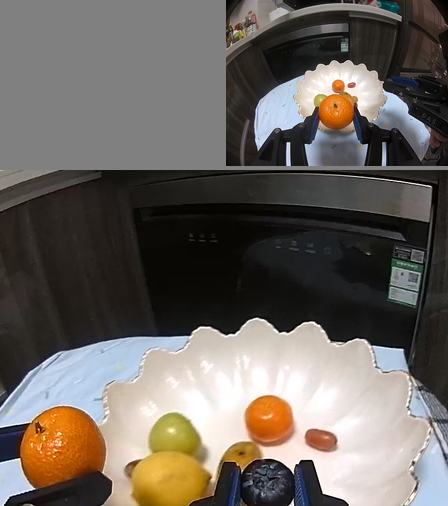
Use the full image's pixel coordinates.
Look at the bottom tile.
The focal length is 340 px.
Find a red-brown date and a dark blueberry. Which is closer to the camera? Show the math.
Red-brown date: pixel (320, 439), depth ≈ 30.0 cm
Dark blueberry: pixel (267, 486), depth ≈ 11.4 cm
Depths: 11.4 < 30.0
Closer: dark blueberry
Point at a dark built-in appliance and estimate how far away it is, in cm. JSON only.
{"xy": [277, 261], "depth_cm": 52.2}
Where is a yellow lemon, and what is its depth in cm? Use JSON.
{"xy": [169, 483], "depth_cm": 23.1}
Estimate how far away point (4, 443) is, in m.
0.135
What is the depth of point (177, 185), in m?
0.524
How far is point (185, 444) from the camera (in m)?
0.277
